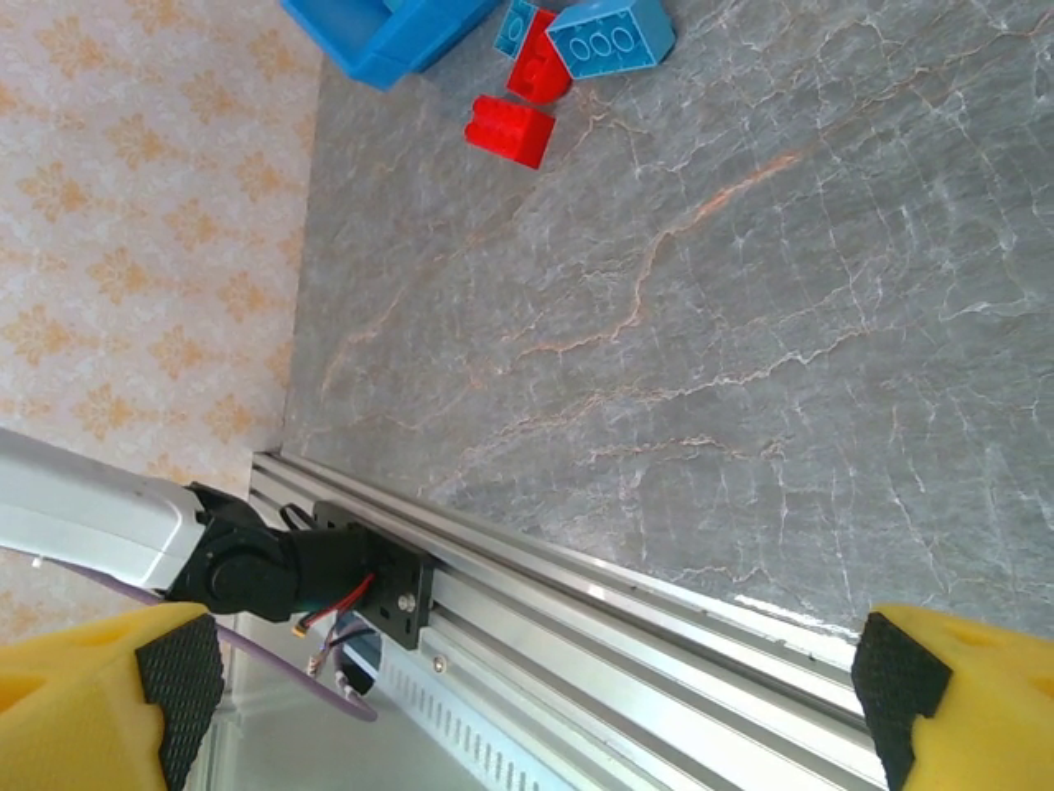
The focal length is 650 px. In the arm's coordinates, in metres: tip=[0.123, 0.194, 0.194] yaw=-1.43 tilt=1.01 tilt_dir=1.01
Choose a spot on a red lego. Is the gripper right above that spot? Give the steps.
Red lego: at (511, 131)
Where the gripper would land: (971, 542)
Offset right in the image ≈ -0.219 m
Offset up in the image ≈ 0.229 m
Image right, in the arm's axes = (cos(yaw), sin(yaw)) = (cos(-1.43), sin(-1.43)) = (0.140, -0.990)
Image up, in the arm's axes = (-sin(yaw), cos(yaw)) = (0.990, 0.140)
Move = offset right × image right + offset up × image up = -0.219 × (0.140, -0.990) + 0.229 × (0.990, 0.140) = (0.196, 0.249) m
New position = tip + move = (0.123, 0.194) + (0.196, 0.249) = (0.319, 0.443) m
Length of the move = √(0.196² + 0.249²) = 0.317 m
Lined up (within 0.02 m)? 0.317 ≥ 0.02, so no
